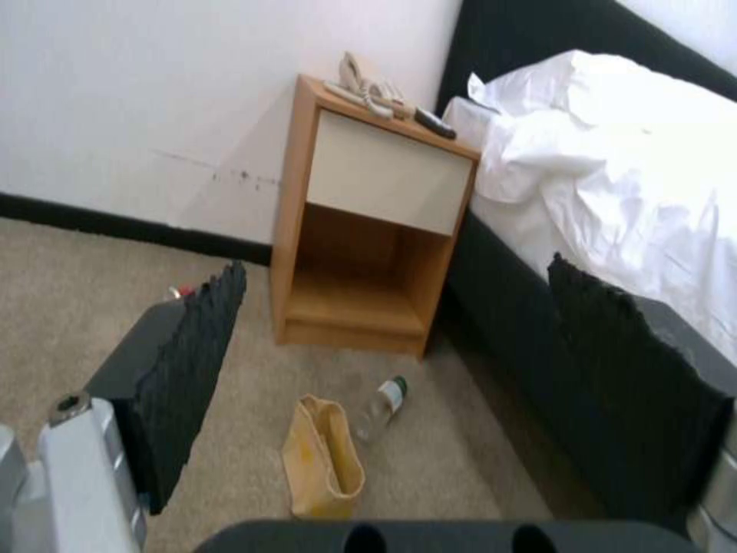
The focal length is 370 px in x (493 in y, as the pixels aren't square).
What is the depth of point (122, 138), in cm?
94.1
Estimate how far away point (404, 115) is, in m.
0.855
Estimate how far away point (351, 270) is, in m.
1.143
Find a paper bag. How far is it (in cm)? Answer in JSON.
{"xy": [322, 458], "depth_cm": 64.2}
